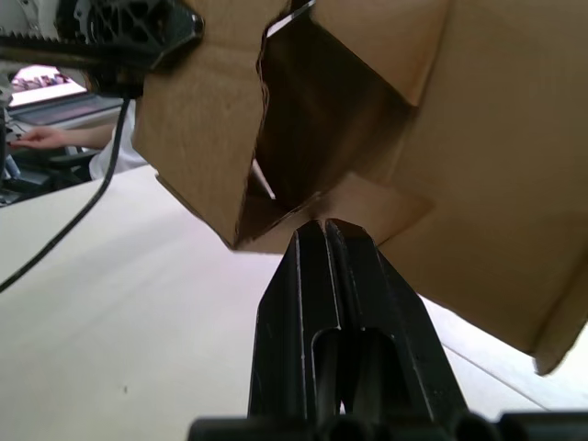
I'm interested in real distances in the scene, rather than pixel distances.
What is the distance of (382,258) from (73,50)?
0.138m

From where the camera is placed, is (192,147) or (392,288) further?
(192,147)

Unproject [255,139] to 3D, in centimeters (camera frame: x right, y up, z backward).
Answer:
(-1.0, 2.0, -9.1)

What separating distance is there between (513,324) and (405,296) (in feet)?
0.192

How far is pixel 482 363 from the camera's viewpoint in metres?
0.285

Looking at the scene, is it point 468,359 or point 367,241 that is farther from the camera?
point 468,359

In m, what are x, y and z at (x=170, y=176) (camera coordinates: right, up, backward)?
(-0.043, 0.014, -0.124)

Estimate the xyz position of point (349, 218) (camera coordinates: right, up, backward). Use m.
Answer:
(0.016, 0.000, -0.104)

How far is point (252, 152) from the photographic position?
0.092m

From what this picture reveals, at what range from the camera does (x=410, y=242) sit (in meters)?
0.113

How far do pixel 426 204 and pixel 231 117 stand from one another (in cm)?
6.4

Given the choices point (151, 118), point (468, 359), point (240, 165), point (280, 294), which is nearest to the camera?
point (280, 294)

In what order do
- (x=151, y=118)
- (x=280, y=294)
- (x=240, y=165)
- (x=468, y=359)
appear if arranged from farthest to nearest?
1. (x=468, y=359)
2. (x=151, y=118)
3. (x=240, y=165)
4. (x=280, y=294)

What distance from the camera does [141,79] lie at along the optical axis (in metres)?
0.145

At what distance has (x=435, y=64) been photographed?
0.102 m

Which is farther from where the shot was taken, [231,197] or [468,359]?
[468,359]

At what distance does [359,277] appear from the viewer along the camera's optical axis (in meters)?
0.068

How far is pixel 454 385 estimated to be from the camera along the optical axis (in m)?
0.058

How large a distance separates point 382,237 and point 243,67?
0.064 metres

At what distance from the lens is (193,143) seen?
113mm

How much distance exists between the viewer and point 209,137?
10.7 centimetres

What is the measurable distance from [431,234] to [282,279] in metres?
0.061

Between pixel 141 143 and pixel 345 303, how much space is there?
0.365ft
